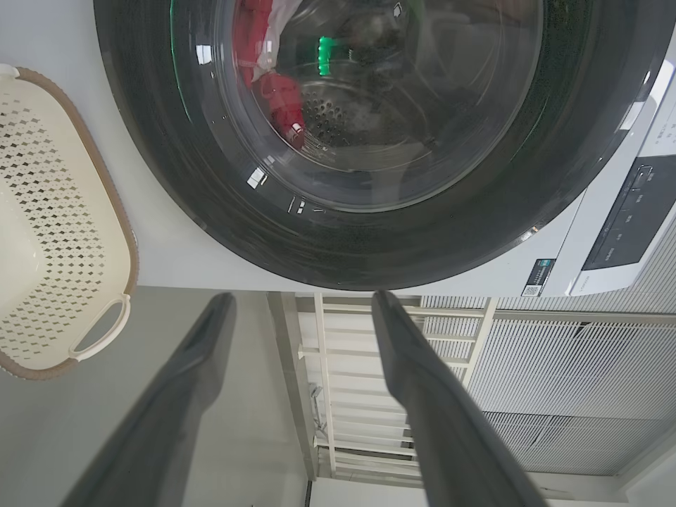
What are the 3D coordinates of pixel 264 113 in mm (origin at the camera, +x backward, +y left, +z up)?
(-415, 91, 173)

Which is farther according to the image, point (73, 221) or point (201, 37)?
point (73, 221)

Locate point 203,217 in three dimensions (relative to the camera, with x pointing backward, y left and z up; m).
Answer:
(-0.373, 0.151, 0.039)

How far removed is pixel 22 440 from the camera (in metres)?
0.403

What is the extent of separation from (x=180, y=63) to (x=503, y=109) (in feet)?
1.011

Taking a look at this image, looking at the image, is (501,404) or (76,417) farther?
(501,404)

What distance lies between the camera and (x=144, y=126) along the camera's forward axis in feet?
1.039

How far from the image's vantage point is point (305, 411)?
2.134 metres

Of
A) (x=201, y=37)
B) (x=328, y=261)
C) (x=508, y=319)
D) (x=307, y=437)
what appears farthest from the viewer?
(x=307, y=437)

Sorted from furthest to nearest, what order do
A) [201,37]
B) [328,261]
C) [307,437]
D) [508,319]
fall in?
1. [307,437]
2. [508,319]
3. [328,261]
4. [201,37]

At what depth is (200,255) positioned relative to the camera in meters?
0.472

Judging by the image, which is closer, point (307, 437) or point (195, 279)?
point (195, 279)

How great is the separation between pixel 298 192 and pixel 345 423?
2.391 metres

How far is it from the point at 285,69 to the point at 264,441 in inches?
61.34

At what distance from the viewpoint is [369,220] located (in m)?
0.391

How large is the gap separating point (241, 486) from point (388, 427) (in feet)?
4.565

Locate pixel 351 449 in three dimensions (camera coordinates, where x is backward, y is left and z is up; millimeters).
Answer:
(-2700, -98, -1525)

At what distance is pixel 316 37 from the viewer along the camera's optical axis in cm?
39.8

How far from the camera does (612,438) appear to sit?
2.288 m

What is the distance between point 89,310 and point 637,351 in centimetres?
223.2

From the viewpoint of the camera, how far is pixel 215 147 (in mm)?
337

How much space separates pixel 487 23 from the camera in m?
0.316

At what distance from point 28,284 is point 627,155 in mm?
720
